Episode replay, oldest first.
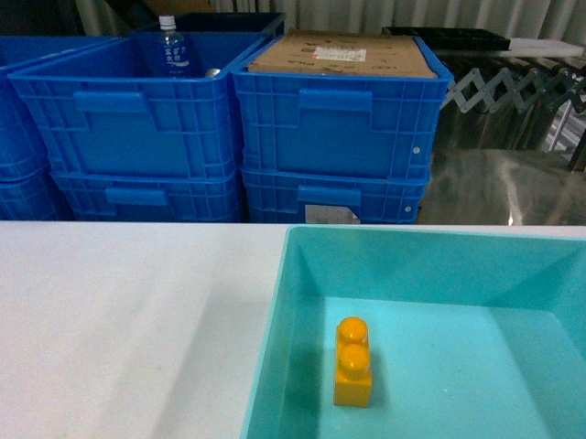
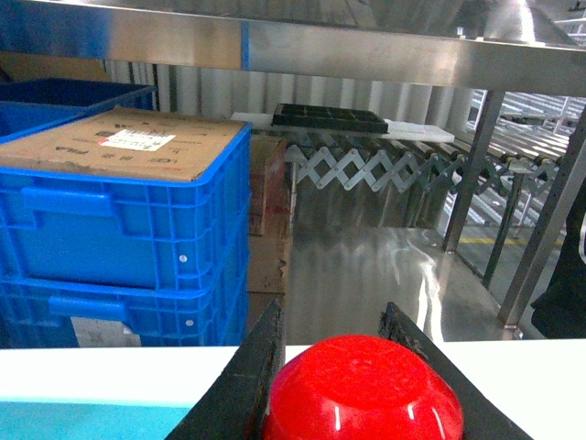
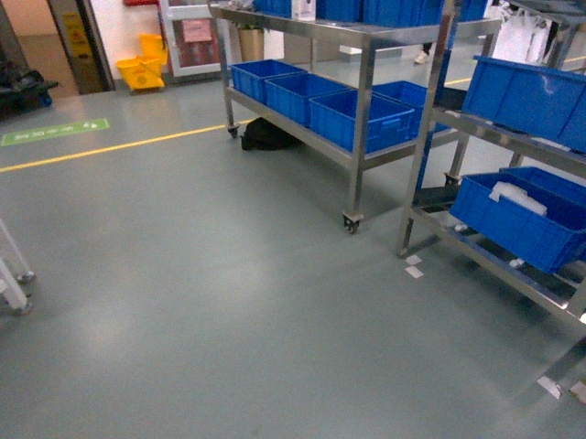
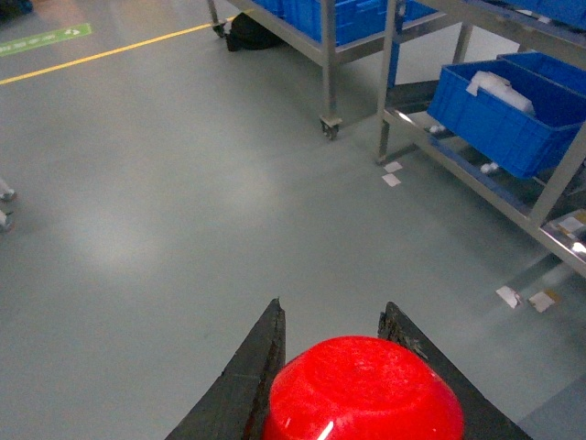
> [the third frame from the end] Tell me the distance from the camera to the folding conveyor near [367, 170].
139.4 centimeters
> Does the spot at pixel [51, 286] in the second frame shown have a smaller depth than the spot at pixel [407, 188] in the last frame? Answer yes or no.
yes
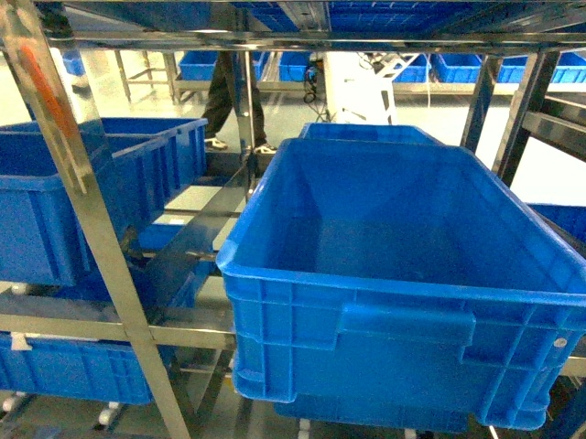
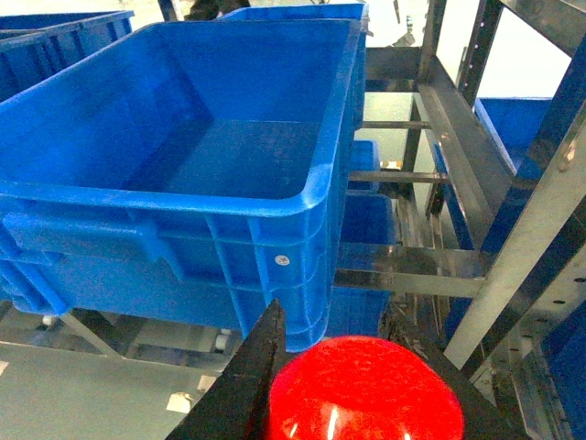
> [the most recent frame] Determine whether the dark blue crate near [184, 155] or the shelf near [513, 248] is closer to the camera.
the shelf
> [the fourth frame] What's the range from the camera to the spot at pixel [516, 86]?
127.8 centimeters
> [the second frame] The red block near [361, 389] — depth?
6.0 centimeters
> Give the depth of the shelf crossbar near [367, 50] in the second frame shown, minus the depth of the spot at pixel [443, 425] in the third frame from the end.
58.7 centimeters
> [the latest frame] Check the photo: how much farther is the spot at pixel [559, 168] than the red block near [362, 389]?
21.0 centimeters
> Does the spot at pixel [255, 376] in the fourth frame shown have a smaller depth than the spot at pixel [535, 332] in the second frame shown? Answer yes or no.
yes
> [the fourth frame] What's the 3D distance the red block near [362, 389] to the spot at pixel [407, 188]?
143.3 centimeters
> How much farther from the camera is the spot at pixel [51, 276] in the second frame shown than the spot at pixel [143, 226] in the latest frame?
27.1 centimeters
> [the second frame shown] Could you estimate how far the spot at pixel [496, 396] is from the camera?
45.9 centimeters
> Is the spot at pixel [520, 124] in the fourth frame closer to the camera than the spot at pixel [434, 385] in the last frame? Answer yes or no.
no
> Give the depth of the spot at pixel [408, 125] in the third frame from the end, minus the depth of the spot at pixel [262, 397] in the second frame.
118.0 centimeters
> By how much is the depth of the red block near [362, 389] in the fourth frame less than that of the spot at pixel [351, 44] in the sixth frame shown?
37.5 centimeters
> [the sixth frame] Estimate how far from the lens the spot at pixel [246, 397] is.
6.5 centimeters
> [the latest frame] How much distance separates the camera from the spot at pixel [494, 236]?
37.0 centimeters
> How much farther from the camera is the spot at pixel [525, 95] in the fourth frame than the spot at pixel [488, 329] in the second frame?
27.9 centimeters
